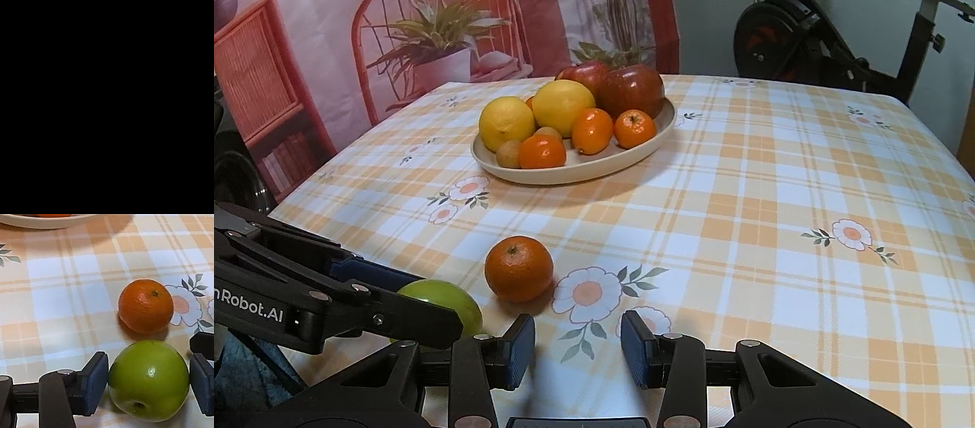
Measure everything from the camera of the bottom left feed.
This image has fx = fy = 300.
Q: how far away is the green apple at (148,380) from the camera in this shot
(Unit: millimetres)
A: 135 millimetres.
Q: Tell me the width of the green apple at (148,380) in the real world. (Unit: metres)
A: I'd say 0.041 metres.
